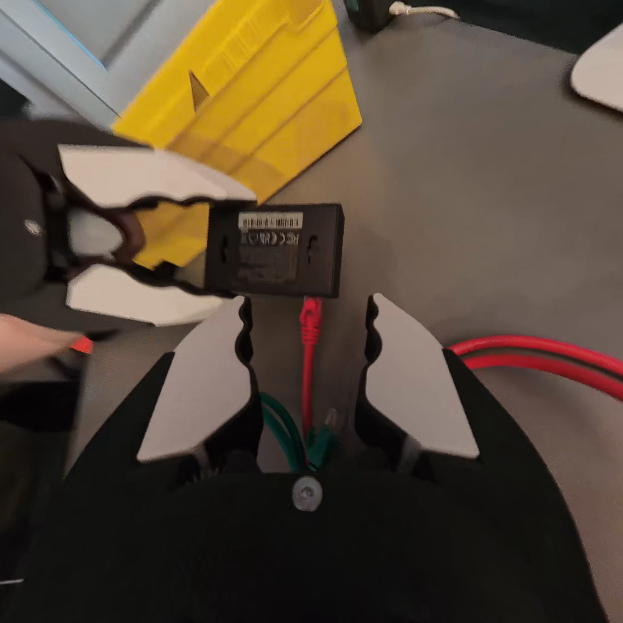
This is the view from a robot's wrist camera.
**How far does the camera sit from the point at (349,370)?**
The depth is 17.5cm.

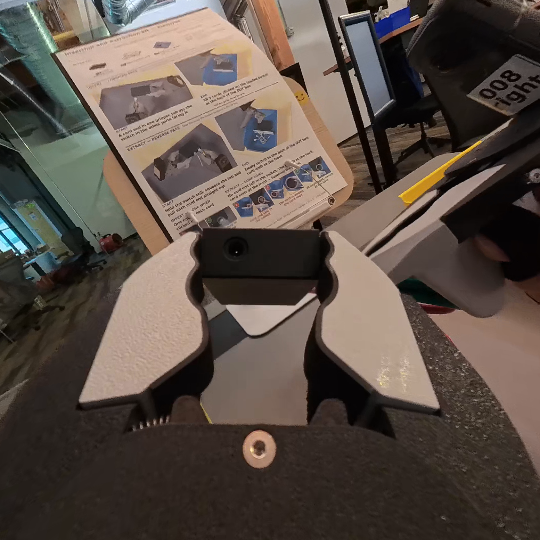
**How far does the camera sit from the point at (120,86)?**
The depth is 38.9cm.

